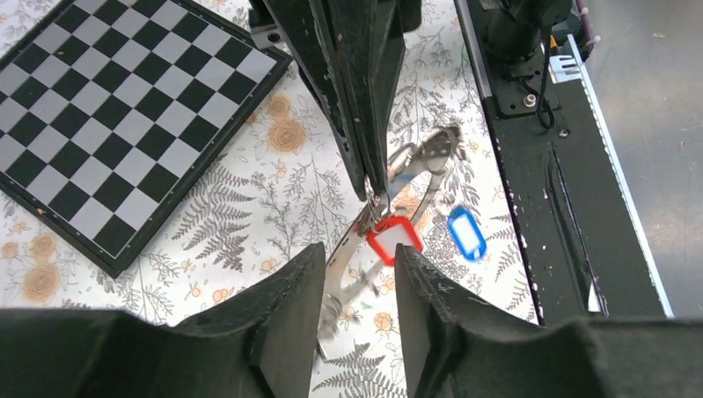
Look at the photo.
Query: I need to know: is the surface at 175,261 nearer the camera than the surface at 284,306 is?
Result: no
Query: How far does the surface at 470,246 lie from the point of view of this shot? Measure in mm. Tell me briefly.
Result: The camera sees the surface at 470,246 at a depth of 396 mm.
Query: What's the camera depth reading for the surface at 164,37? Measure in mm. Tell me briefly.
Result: The camera sees the surface at 164,37 at a depth of 483 mm.
